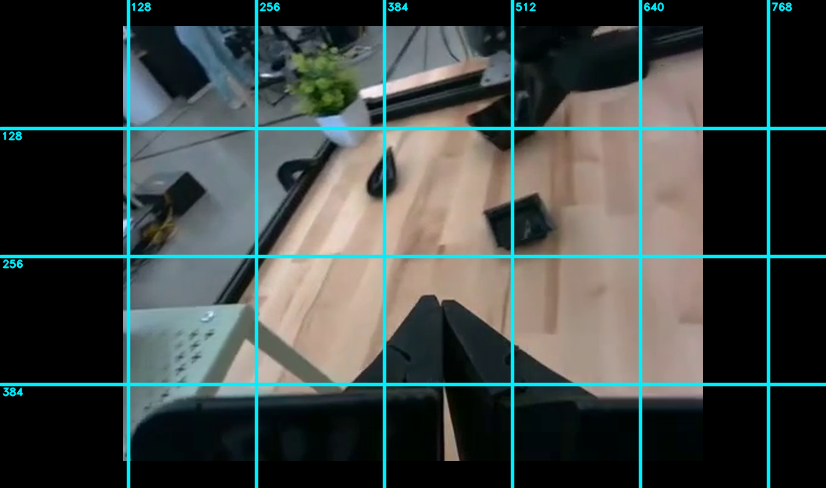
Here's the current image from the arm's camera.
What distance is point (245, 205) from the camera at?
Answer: roughly 273.4cm
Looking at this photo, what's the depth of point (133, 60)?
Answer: roughly 436.5cm
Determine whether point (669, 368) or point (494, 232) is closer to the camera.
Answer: point (669, 368)
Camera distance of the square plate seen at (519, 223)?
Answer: roughly 41.1cm
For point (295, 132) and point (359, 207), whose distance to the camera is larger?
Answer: point (295, 132)
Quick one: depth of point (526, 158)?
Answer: roughly 50.0cm
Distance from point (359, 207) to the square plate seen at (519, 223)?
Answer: roughly 24.6cm
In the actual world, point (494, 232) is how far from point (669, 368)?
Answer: roughly 19.4cm
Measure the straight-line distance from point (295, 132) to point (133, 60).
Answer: roughly 266.7cm
